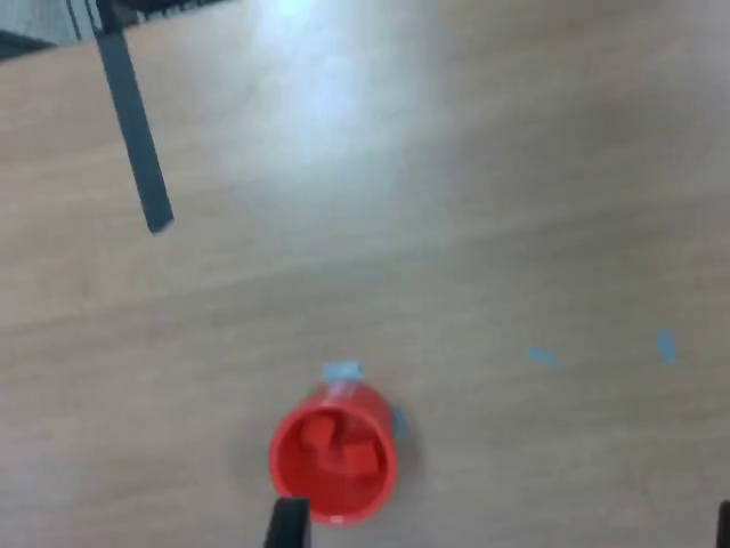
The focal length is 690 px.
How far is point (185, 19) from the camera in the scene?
1.781 feet

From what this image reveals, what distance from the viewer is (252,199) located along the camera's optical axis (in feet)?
1.842

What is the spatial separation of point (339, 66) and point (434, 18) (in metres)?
0.078

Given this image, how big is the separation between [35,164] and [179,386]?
0.218 m

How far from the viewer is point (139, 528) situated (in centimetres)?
62.7

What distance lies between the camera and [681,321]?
1.755ft

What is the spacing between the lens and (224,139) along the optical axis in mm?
556

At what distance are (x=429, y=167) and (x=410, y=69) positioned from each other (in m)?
0.075

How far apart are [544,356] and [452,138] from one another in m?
0.186

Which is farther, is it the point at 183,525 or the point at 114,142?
the point at 183,525

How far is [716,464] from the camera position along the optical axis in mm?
551

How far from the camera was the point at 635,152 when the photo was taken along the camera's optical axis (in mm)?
518

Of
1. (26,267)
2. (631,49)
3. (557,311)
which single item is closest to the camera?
(631,49)

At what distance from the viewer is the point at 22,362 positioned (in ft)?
2.013

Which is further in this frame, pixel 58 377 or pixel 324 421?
pixel 58 377

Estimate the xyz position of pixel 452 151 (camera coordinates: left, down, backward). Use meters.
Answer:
(-0.068, -0.096, -0.535)

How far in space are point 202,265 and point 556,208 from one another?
0.286 m

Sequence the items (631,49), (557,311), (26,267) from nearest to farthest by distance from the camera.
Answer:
(631,49), (557,311), (26,267)

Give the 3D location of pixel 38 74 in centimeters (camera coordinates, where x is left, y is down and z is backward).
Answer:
(26.1, -16.2, -56.6)

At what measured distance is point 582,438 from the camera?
0.561 meters

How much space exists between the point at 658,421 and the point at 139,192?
0.453 metres

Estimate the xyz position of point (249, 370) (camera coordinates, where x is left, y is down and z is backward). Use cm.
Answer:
(9.7, 7.9, -58.8)

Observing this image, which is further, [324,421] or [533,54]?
[324,421]
